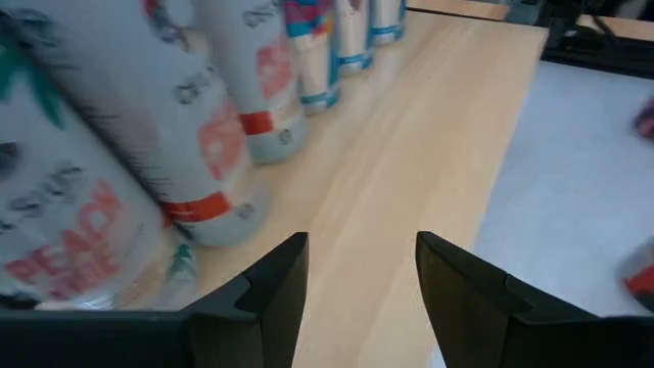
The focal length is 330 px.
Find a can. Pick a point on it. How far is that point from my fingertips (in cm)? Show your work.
Where the fingertips would meet: pixel (360, 245), depth ≈ 11.0 cm
Can: pixel (126, 60), depth ≈ 10.2 cm
Forward = object depth − fingertip depth = 10.2 − 11.0 = -0.8 cm
Right of the fingertips ≈ -7.4 cm
Down from the fingertips ≈ -5.9 cm
Distance = √(forward² + right² + down²) = √((-0.8)² + (-7.4)² + (-5.9)²) = 9.5 cm
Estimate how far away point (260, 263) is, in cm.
7.9
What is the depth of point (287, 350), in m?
0.077
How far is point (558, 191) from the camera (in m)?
0.362
